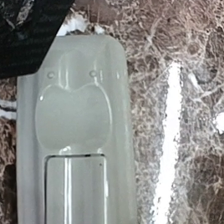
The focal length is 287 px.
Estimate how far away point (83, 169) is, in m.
0.104
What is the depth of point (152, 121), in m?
0.134
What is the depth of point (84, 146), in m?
0.107
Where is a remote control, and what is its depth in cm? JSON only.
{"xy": [74, 170], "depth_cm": 10.4}
